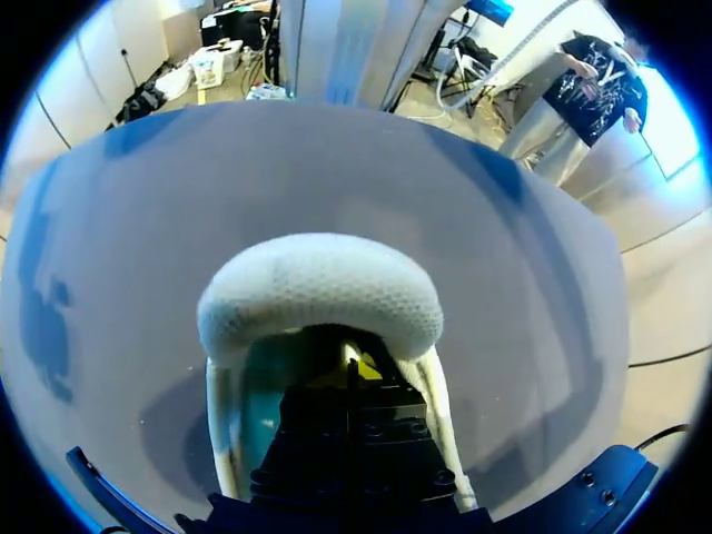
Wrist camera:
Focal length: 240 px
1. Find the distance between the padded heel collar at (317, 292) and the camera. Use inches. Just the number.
2.3
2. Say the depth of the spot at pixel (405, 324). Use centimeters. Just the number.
6.9
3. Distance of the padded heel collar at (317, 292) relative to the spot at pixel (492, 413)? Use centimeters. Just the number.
19.2
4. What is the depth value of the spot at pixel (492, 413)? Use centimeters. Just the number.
14.7
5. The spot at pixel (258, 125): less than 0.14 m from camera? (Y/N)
N
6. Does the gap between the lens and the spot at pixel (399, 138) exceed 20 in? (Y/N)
N
